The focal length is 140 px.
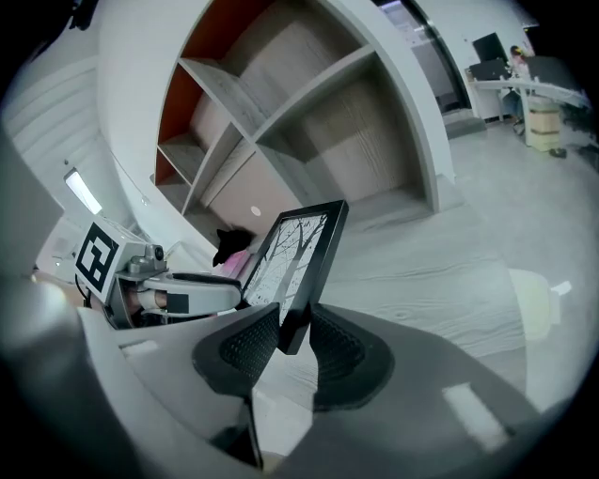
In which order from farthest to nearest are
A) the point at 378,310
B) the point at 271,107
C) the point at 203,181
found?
the point at 203,181 → the point at 271,107 → the point at 378,310

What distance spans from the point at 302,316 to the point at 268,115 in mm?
404

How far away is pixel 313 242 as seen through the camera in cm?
12.9

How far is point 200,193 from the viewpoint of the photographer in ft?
1.734

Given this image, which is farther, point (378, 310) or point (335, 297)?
point (335, 297)

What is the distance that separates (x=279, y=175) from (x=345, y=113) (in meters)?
0.200

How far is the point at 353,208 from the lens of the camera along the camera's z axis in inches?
14.32

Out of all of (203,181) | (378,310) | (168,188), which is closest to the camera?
(378,310)

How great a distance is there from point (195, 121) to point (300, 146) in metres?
0.396

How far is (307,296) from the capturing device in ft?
0.356

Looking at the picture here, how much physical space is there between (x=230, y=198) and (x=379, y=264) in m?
0.590

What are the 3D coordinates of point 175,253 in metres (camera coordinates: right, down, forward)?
(-1.290, 0.149, 1.193)

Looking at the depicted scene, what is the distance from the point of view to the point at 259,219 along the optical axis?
0.598 m

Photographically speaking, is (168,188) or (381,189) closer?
(381,189)

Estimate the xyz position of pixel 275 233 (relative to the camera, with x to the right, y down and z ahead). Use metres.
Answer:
(-0.026, -0.007, 0.158)

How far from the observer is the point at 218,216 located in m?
0.696

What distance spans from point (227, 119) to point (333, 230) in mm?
287

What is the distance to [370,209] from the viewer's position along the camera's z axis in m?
0.318

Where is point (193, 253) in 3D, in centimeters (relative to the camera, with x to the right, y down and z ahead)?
(-136.8, 18.2, 157.2)

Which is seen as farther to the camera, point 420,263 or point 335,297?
point 335,297

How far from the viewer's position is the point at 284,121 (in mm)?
219

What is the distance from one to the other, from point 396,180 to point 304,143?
24.9 centimetres

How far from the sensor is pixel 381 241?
24.4 centimetres
